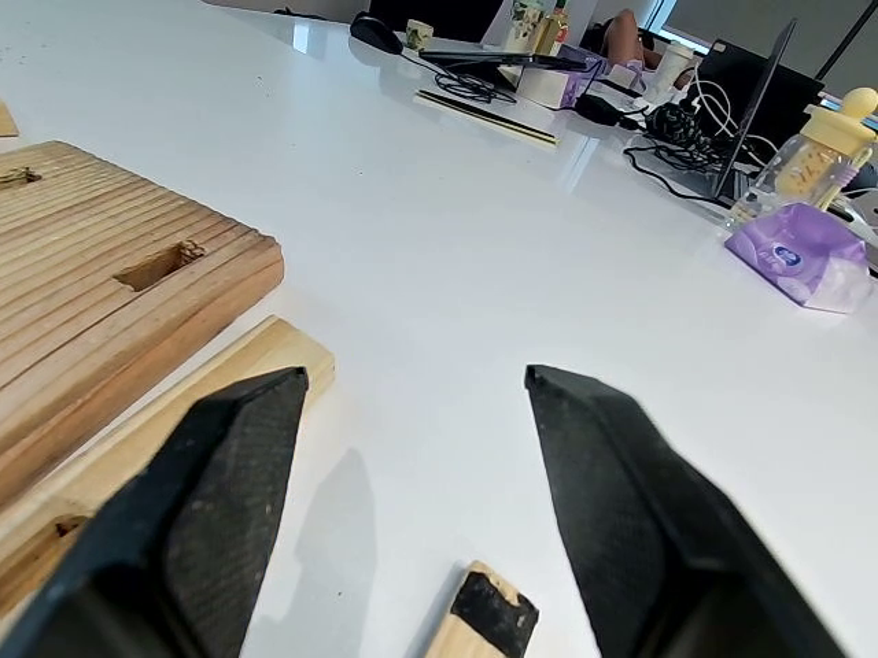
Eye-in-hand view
At full length, the purple pack located at (800, 247) measures close to 13.2 cm.
Looking through the camera, the purple pack located at (800, 247) is about 43.9 cm away.
